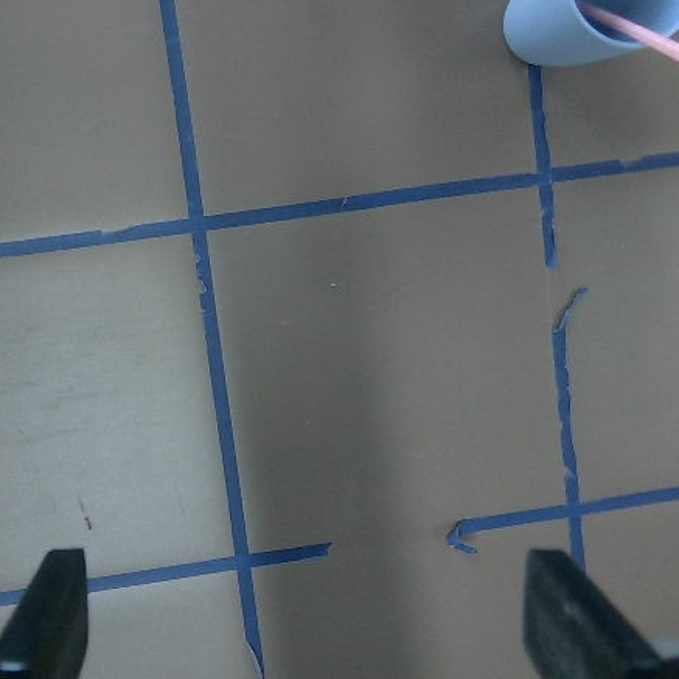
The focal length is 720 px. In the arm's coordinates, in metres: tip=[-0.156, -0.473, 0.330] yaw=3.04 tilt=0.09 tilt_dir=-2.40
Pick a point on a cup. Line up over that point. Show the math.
Cup: pixel (567, 27)
Spot straight below the gripper: (237, 369)
Gap right in the picture ≈ 0.187 m
Gap up in the picture ≈ 0.200 m
Picture right, in the arm's axes = (cos(yaw), sin(yaw)) = (cos(3.04), sin(3.04)) = (-0.995, 0.101)
Picture up, in the arm's axes = (-sin(yaw), cos(yaw)) = (-0.101, -0.995)
Move = gap right × picture right + gap up × picture up = 0.187 × (-0.995, 0.101) + 0.200 × (-0.101, -0.995) = (-0.206, -0.180) m
Goal = tip + move = (-0.156, -0.473) + (-0.206, -0.180) = (-0.362, -0.653) m
Length of the move = √((-0.206)² + (-0.180)²) = 0.274 m
Lined up to begin with (within 0.02 m)? 0.274 ≥ 0.02, so no
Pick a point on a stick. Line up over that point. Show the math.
Stick: pixel (676, 50)
Spot straight below the gripper: (237, 369)
Gap right in the picture ≈ 0.227 m
Gap up in the picture ≈ 0.177 m
Picture right, in the arm's axes = (cos(yaw), sin(yaw)) = (cos(3.04), sin(3.04)) = (-0.995, 0.101)
Picture up, in the arm's axes = (-sin(yaw), cos(yaw)) = (-0.101, -0.995)
Move = gap right × picture right + gap up × picture up = 0.227 × (-0.995, 0.101) + 0.177 × (-0.101, -0.995) = (-0.244, -0.153) m
Goal = tip + move = (-0.156, -0.473) + (-0.244, -0.153) = (-0.400, -0.626) m
Length of the move = √((-0.244)² + (-0.153)²) = 0.288 m
Lined up to begin with (within 0.02 m)? 0.288 ≥ 0.02, so no
